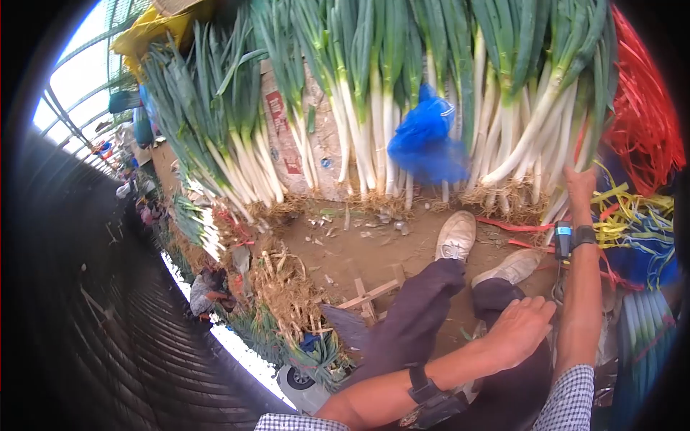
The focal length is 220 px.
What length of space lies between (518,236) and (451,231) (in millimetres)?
206

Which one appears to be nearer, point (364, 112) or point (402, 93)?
point (402, 93)

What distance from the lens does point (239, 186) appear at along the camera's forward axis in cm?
80.8

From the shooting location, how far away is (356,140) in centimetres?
52.4

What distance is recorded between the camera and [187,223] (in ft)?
5.476

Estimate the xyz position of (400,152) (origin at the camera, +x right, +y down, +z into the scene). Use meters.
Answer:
(0.108, -0.166, 0.502)

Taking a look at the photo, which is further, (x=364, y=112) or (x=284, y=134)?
(x=284, y=134)

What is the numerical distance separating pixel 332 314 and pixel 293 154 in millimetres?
608

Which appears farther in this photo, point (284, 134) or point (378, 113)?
point (284, 134)

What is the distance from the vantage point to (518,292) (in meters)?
0.430

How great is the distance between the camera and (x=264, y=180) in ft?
2.703

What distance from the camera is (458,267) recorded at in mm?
541

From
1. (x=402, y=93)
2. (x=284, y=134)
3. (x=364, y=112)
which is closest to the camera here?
(x=402, y=93)

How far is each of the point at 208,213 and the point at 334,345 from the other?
1.404m

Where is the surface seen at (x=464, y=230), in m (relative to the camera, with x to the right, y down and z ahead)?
(0.302, 0.021, 0.558)

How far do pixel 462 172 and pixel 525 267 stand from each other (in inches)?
13.96

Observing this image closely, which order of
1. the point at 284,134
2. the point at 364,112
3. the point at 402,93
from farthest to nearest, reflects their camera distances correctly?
1. the point at 284,134
2. the point at 364,112
3. the point at 402,93

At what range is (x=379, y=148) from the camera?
53.0 centimetres

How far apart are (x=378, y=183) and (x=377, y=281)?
514 millimetres

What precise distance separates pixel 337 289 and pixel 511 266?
867 mm

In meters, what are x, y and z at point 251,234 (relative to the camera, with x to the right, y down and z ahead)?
(-0.722, 0.084, 1.421)

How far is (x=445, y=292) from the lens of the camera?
438 millimetres

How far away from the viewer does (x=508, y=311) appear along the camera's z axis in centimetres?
25.2
